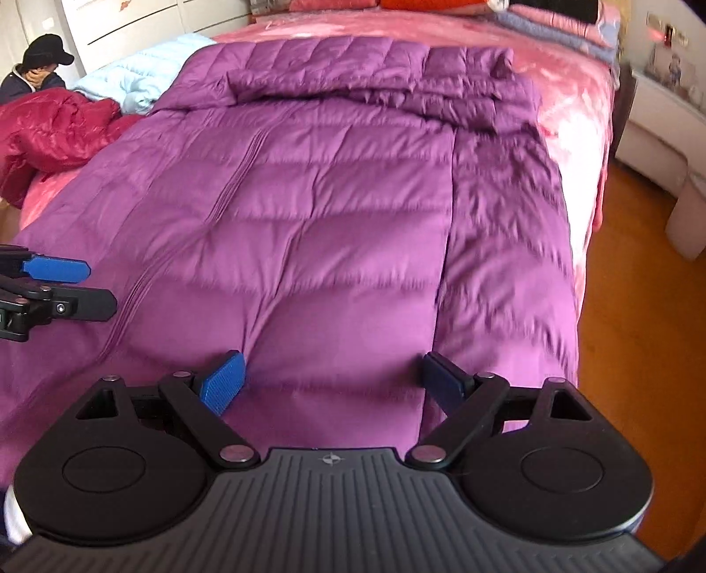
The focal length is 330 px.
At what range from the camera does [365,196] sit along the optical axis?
0.695 feet

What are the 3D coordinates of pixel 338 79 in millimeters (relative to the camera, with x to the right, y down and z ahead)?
(-7, -217, 286)

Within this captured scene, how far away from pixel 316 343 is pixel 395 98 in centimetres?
25.5

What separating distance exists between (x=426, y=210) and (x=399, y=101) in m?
0.15

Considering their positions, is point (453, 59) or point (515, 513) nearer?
point (515, 513)

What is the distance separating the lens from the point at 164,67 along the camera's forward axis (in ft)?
1.40

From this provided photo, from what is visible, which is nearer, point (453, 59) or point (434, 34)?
point (453, 59)

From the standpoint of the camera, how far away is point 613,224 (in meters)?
0.81

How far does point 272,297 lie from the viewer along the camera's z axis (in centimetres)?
17.6

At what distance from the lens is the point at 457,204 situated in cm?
19.9

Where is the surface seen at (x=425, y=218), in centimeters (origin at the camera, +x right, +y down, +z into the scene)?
(4.9, -4.3, 19.3)

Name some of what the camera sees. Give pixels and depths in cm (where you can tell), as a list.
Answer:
- pink bed [573,110]: 34.6 cm
- dark cap [39,61]

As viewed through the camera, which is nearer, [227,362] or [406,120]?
[227,362]

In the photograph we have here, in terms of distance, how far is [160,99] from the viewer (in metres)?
0.33

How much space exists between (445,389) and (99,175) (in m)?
0.38

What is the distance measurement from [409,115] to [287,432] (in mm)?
283

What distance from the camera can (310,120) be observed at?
0.28m

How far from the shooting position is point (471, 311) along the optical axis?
0.517 feet
